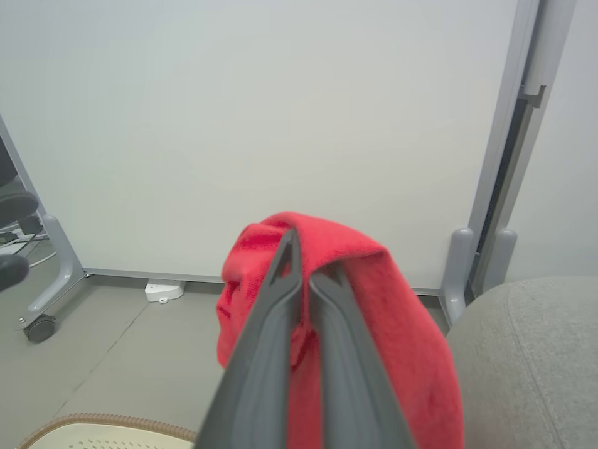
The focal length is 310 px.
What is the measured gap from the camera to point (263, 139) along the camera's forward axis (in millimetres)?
571

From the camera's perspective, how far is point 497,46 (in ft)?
1.423

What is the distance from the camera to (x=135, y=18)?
1.642 feet

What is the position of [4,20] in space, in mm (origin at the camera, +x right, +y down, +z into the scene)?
(-541, -374, 536)

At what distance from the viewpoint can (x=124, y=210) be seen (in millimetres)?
715

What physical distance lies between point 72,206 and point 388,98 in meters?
0.749

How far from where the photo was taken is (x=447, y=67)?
0.460 meters

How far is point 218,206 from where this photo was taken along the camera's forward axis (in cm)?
66.5

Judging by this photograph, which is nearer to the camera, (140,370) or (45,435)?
(45,435)

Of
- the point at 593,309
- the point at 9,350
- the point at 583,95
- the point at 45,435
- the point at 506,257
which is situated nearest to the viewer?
the point at 593,309

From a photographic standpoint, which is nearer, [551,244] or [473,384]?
[473,384]

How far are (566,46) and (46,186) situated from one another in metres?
1.047

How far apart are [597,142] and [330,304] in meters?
0.648

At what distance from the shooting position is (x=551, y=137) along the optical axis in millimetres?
484

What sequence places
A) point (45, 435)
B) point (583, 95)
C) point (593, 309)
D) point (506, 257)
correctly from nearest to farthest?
point (593, 309), point (45, 435), point (583, 95), point (506, 257)

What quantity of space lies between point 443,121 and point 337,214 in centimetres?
25.4

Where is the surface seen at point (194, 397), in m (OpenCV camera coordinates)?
(-0.203, 0.335, 0.593)

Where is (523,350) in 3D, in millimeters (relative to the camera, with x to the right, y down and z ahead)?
(199, 111, 261)

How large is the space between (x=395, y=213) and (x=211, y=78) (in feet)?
1.376

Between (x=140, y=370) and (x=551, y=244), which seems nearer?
(x=551, y=244)

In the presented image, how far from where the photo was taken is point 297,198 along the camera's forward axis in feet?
2.043

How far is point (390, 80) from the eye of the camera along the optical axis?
1.587ft

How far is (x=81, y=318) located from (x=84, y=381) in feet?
0.699
